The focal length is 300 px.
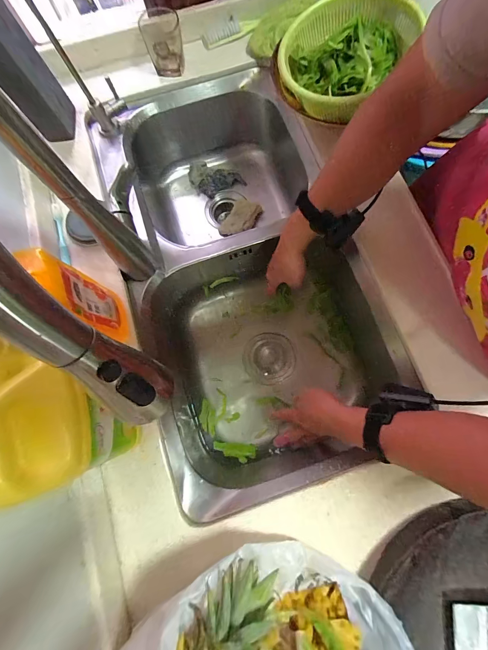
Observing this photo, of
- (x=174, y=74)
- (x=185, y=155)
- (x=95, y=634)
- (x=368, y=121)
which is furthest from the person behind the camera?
(x=185, y=155)

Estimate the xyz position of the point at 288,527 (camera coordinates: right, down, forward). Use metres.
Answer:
(0.060, 0.265, 0.408)

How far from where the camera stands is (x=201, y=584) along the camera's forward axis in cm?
31.7

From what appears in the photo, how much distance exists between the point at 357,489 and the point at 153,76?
0.794m

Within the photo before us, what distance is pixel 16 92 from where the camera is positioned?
44.7 cm

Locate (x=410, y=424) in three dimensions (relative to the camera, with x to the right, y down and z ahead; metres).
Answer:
(0.186, 0.109, 0.330)

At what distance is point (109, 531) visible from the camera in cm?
41.4

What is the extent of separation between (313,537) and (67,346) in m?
0.405

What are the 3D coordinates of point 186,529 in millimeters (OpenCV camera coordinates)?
(-74, 265, 410)

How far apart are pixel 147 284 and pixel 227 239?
0.525 ft

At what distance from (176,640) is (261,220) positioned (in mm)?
715

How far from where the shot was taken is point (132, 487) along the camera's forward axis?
0.430 meters

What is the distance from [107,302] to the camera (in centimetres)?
43.0

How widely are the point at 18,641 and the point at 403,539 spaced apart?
40.2 cm

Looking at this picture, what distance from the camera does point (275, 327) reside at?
2.138 ft

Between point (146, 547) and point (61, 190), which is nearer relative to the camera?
point (61, 190)

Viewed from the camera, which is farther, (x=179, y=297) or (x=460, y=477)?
(x=179, y=297)

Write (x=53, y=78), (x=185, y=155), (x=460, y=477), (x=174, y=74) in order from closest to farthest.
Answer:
(x=460, y=477), (x=53, y=78), (x=174, y=74), (x=185, y=155)

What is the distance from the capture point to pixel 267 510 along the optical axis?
416 mm

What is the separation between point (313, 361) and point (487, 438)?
0.360 meters

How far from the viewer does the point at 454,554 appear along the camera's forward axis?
0.358m

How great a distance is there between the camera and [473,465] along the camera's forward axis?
0.277 meters
